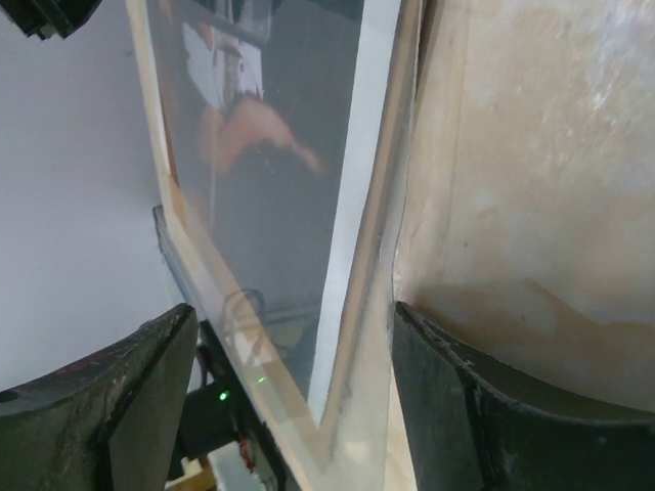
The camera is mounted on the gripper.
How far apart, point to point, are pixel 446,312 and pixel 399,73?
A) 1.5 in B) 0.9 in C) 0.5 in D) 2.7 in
D
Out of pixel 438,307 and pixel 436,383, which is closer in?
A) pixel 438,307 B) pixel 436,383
B
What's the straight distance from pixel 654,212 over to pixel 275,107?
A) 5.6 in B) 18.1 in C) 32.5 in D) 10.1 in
A
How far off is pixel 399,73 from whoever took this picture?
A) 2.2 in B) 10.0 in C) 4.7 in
C
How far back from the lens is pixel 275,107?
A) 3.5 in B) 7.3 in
B
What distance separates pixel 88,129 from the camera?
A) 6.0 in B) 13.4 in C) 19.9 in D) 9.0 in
C
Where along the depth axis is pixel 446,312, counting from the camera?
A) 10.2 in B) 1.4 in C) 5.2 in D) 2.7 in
C
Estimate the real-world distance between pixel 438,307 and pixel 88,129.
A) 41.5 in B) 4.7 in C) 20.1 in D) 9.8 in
C
